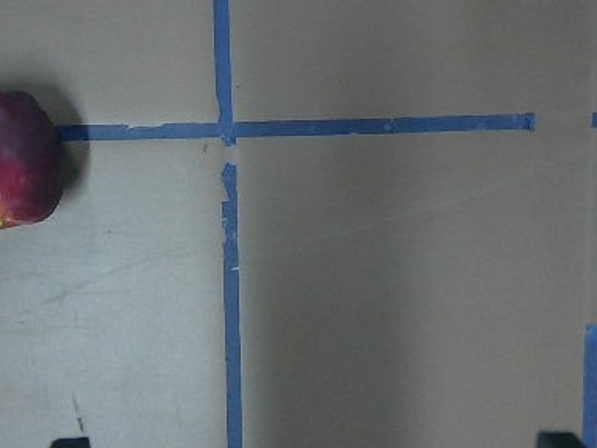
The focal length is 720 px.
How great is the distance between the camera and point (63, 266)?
1.522ft

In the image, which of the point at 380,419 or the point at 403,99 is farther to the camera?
the point at 380,419

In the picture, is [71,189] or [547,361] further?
[547,361]

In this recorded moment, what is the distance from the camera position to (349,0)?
45.2 cm

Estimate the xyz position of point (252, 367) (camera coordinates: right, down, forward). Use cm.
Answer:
(-3.1, 9.5, 48.3)

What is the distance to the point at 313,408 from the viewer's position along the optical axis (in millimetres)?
491

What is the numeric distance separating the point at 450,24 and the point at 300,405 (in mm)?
266

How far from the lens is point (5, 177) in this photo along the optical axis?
389mm

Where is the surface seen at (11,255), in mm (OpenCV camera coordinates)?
(-186, 20, 460)

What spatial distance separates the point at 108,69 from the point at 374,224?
19.7 cm

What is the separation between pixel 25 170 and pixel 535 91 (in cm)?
31.7

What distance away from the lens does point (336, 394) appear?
491 millimetres

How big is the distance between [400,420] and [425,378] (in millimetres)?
33

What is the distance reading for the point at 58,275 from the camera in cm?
46.4

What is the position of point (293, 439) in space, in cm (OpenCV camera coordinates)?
(-0.4, 14.4, 49.3)

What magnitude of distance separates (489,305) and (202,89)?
0.235m

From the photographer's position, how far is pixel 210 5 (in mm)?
446

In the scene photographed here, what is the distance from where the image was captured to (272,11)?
0.450 meters

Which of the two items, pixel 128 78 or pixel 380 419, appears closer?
pixel 128 78

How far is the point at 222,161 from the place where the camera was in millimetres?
461

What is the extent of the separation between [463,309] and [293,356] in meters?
0.116
